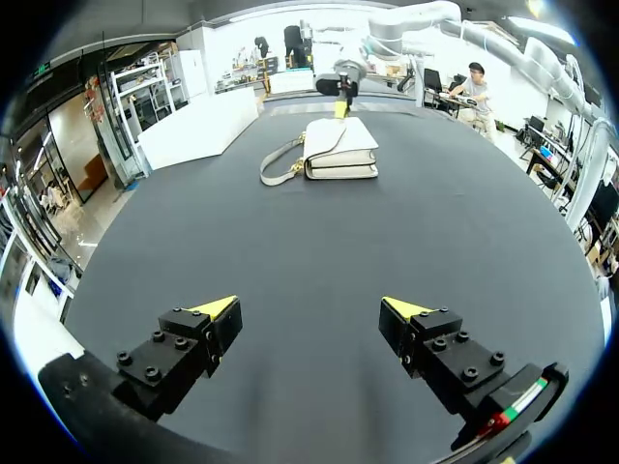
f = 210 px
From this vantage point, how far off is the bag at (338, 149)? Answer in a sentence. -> From where the picture was taken, the bag at (338, 149) is about 358 mm away.
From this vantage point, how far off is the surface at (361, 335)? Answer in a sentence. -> From where the picture was taken, the surface at (361, 335) is about 183 mm away.
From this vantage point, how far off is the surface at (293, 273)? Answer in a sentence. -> From where the picture was taken, the surface at (293, 273) is about 244 mm away.
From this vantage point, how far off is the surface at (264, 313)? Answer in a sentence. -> From where the picture was taken, the surface at (264, 313) is about 209 mm away.
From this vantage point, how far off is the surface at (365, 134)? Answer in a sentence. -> From where the picture was taken, the surface at (365, 134) is about 386 mm away.
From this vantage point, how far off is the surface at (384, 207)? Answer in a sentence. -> From where the picture was taken, the surface at (384, 207) is about 313 mm away.
